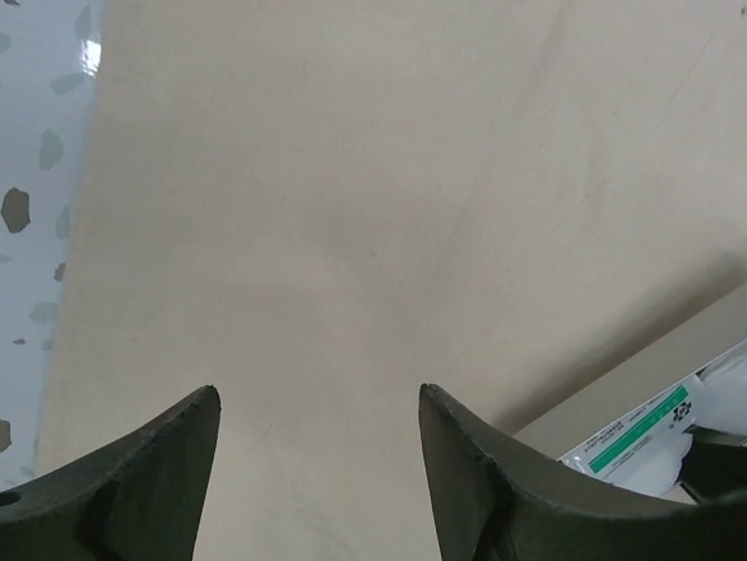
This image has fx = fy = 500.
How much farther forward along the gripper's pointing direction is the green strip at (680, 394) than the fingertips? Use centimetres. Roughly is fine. 7
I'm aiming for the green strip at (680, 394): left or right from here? right
